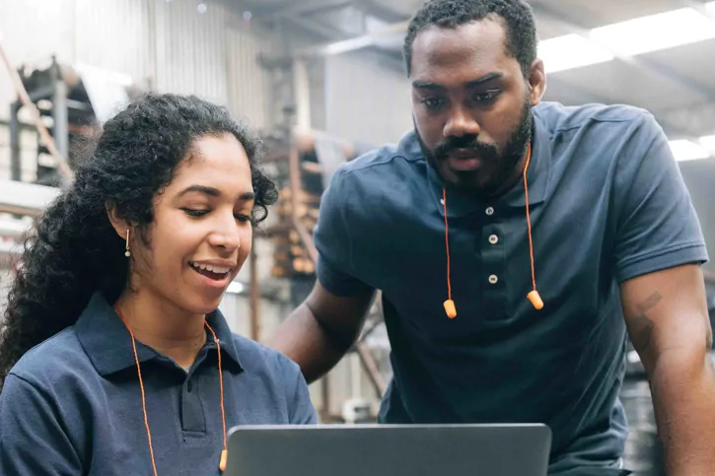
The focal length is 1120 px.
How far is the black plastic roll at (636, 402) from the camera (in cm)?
420.3
